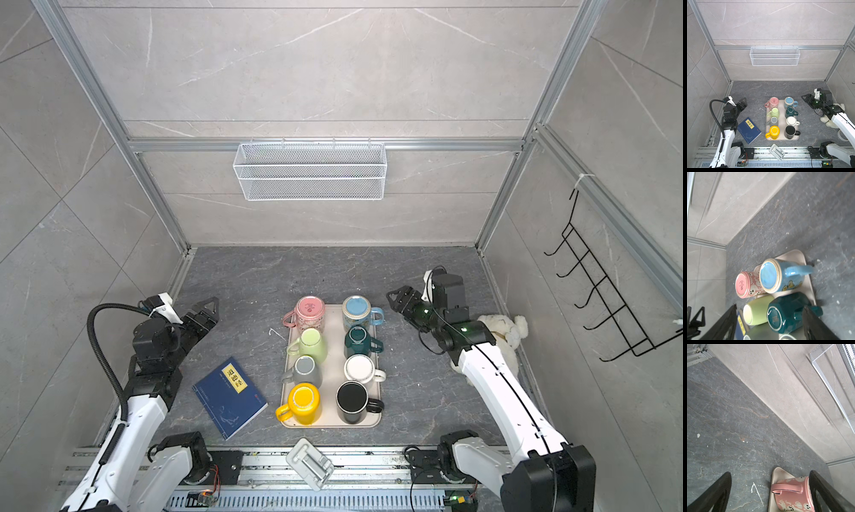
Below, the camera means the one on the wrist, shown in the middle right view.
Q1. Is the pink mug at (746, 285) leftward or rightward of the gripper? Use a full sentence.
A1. Relative to the gripper, the pink mug at (746, 285) is on the left.

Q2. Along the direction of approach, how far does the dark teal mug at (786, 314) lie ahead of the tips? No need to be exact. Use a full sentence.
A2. The approach depth from the fingertips to the dark teal mug at (786, 314) is about 7 cm.

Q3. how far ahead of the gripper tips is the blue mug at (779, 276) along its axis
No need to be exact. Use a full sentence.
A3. Looking down the gripper's axis, the fingertips are behind the blue mug at (779, 276) by 11 cm.

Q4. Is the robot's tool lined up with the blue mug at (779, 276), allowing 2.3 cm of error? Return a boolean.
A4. false

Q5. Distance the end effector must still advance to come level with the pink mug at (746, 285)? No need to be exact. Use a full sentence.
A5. Projected onto the approach axis, the distance from the fingertips to the pink mug at (746, 285) comes to 17 cm.

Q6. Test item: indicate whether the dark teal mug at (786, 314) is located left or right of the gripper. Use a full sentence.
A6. To bring the tool in line with the dark teal mug at (786, 314), nudge it right.

